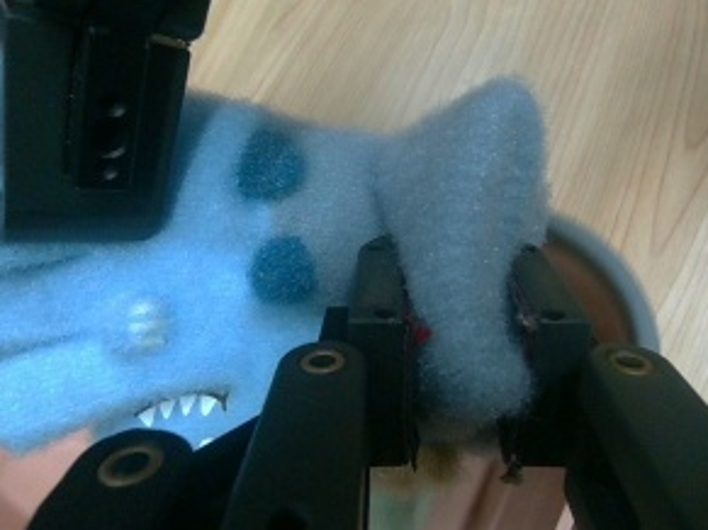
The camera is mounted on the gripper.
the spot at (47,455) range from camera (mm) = 257
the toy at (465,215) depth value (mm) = 82
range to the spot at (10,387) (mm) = 111
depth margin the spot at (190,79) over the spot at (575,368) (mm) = 243
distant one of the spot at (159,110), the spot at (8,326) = spot at (8,326)
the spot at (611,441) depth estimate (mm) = 59
